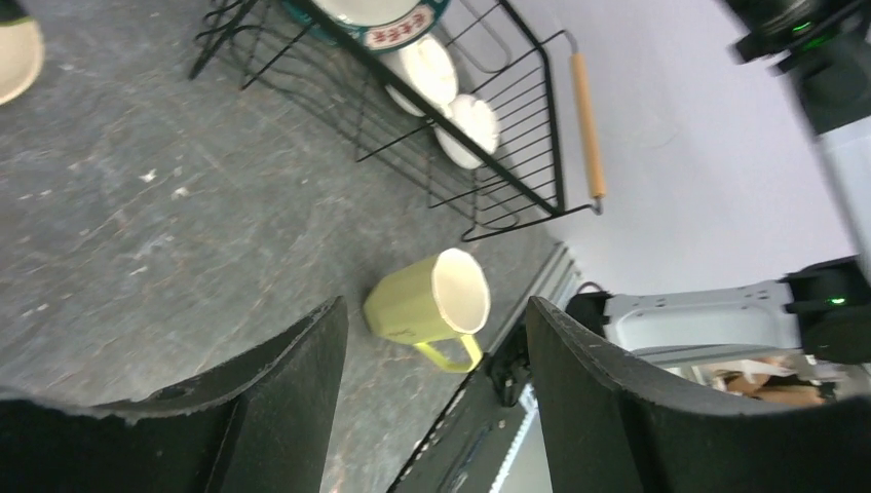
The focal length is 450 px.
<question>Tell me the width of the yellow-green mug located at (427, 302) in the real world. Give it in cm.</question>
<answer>10.5cm</answer>
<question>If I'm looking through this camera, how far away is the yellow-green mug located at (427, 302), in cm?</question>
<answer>39.5cm</answer>
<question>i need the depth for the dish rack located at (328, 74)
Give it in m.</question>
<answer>0.527m</answer>
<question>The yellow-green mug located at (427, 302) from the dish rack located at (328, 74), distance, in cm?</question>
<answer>31.3cm</answer>
